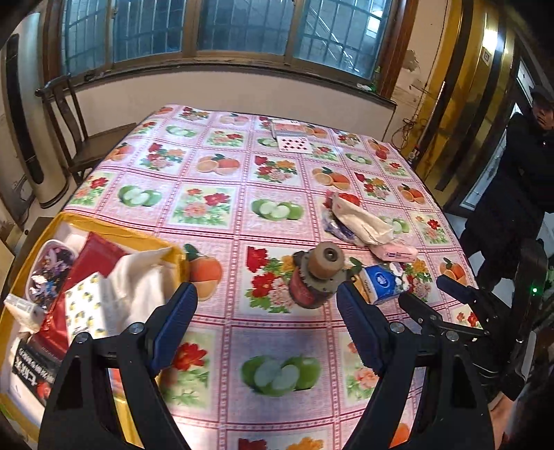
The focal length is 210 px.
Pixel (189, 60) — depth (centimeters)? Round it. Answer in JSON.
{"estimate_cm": 97}

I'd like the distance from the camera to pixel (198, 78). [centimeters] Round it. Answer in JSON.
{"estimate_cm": 102}

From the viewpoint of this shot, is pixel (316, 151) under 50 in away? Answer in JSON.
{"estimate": true}

